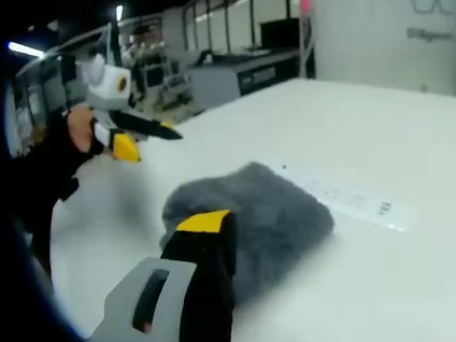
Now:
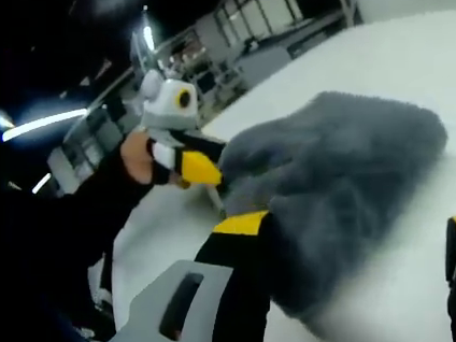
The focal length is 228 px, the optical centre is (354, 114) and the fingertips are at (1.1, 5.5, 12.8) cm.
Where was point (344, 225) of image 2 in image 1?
[253, 270]
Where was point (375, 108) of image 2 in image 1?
[287, 191]
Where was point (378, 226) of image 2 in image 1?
[274, 275]
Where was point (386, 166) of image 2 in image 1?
[285, 239]
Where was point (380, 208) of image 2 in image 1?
[278, 266]
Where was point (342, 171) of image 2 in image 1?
[255, 236]
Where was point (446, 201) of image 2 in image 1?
[324, 272]
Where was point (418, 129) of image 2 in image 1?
[312, 218]
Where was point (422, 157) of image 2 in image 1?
[310, 238]
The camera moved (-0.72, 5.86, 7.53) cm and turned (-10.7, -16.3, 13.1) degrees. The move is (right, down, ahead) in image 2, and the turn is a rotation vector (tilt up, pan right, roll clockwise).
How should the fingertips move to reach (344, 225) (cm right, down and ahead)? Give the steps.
In image 1: (253, 270)
Lens distortion: too large to triangulate
Depth by eye ≈ 12.7 cm
Right of the camera ≈ -0.6 cm
Down from the camera ≈ 6.8 cm
Offset = (right, down, depth) - fingertips = (-0.6, 6.8, 12.7) - (1.1, 5.5, 12.8) = (-1.7, 1.3, -0.1) cm
Between the fingers? maybe
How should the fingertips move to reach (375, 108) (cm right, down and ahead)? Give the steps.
In image 1: (287, 191)
Lens distortion: too large to triangulate
Depth by eye ≈ 20.0 cm
Right of the camera = (x - centre x) * depth / focal length = (375 - 354) * 20.0 / 228 = 1.8 cm
Down from the camera = (y - centre y) * depth / focal length = (108 - 114) * 20.0 / 228 = -0.5 cm
Offset = (right, down, depth) - fingertips = (1.8, -0.5, 20.0) - (1.1, 5.5, 12.8) = (0.7, -6.0, 7.2) cm
Between the fingers? no
